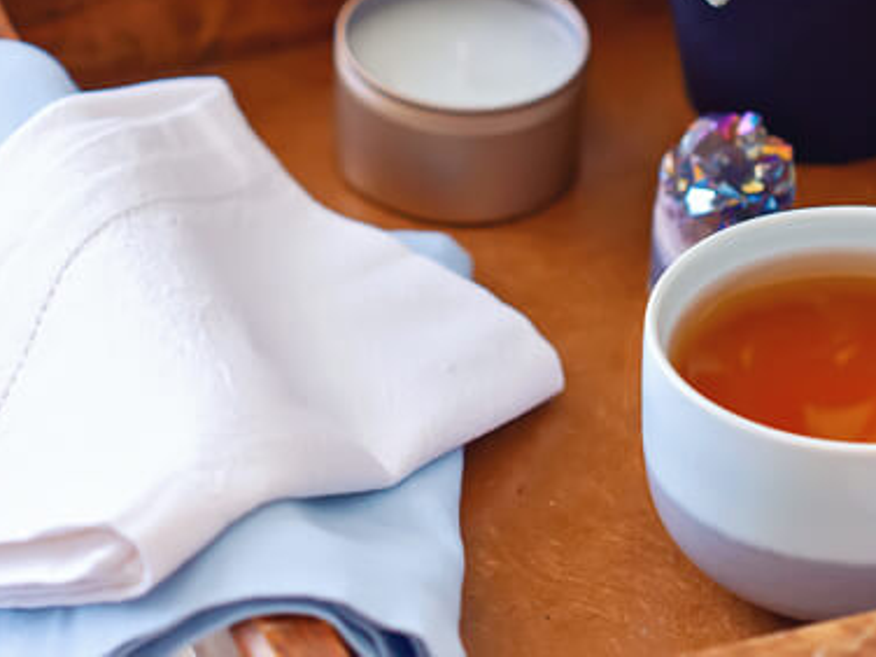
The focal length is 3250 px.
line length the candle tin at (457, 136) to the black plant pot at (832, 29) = 10.8 cm
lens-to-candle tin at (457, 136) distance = 90.2 cm
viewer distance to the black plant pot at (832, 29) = 89.6 cm
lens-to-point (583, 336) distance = 87.9 cm
